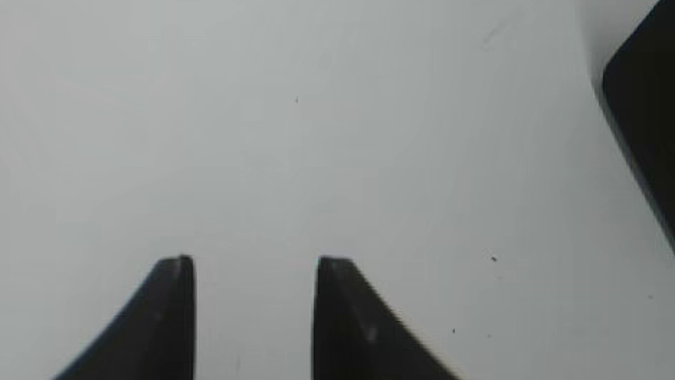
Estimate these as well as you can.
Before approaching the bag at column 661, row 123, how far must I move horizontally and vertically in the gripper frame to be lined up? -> 22.2 centimetres to the right and 6.2 centimetres down
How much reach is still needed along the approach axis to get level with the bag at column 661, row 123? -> 26.3 centimetres
